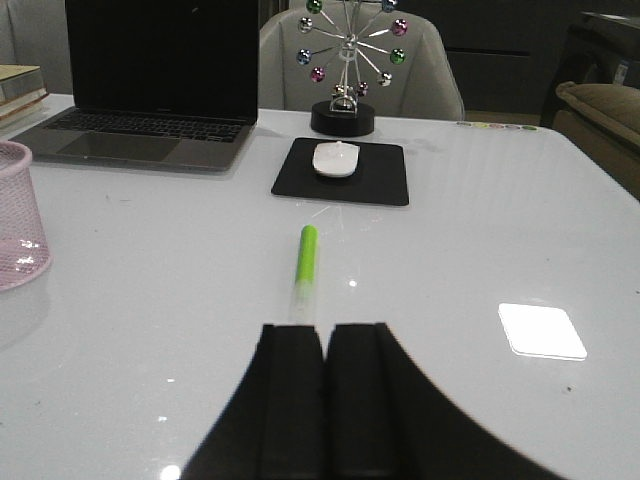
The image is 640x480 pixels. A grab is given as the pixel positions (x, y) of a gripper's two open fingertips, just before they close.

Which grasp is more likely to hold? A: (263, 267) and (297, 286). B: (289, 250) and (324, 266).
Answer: B

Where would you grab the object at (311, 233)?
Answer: [[286, 258], [326, 260]]

